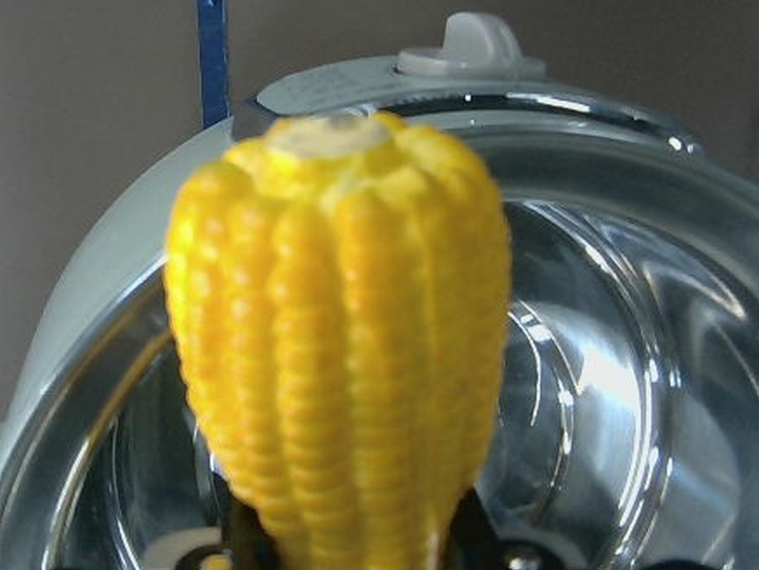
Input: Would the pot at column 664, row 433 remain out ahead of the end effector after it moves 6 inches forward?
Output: no
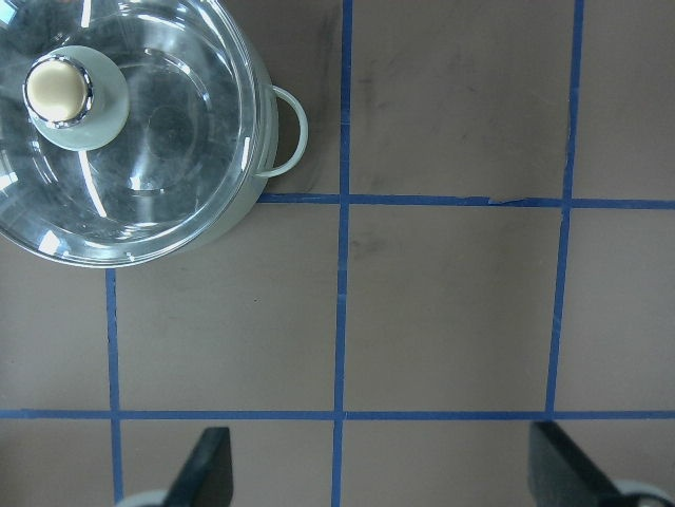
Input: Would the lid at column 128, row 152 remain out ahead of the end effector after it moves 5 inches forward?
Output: yes
